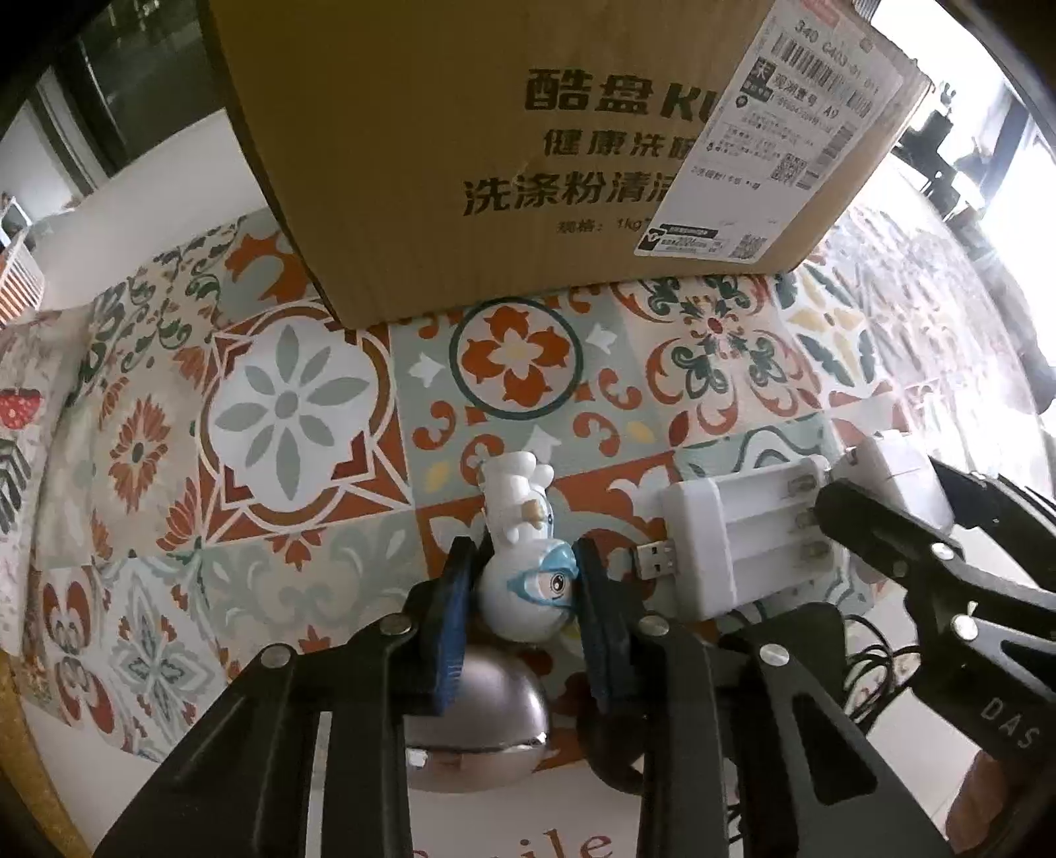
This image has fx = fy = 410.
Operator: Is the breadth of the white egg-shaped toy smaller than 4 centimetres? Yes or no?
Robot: yes
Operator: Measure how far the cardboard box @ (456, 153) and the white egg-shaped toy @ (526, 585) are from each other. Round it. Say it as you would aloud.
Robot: eleven centimetres
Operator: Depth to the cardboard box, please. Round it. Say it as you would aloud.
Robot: eight centimetres
